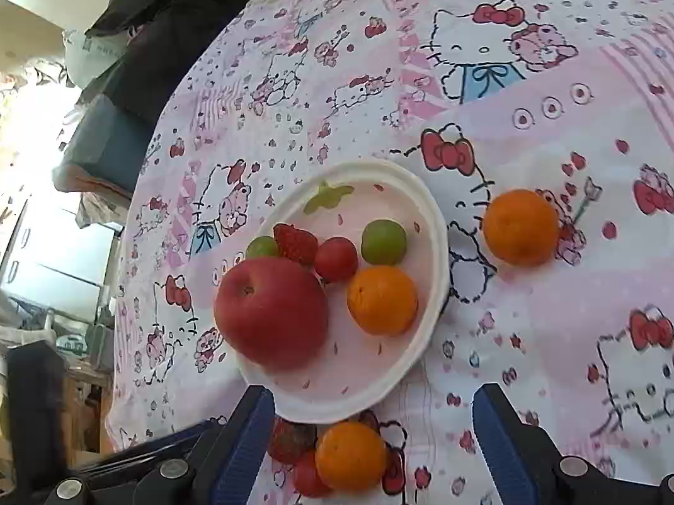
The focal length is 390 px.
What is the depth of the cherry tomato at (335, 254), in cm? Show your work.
Physical size: about 3.4 cm
Edge pixels: (335, 237), (335, 283)
Apparent size = 283 - 237 = 46 px
Depth = focal length * physical size / apparent size = 390 * 3.4 / 46 = 28.8 cm
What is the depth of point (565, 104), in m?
0.207
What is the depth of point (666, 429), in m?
0.128
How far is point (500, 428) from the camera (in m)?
0.092
